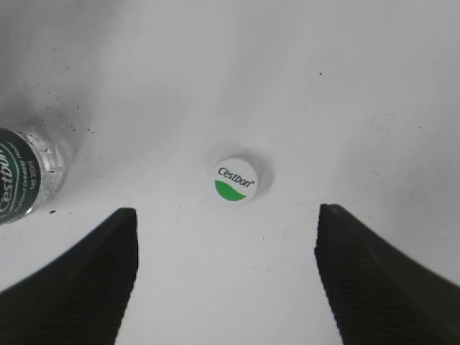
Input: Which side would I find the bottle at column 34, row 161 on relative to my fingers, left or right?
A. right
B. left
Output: B. left
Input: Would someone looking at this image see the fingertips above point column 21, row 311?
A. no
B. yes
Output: B. yes
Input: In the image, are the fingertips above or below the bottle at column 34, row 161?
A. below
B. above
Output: A. below
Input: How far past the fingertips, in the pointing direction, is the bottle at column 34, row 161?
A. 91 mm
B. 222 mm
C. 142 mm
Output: A. 91 mm
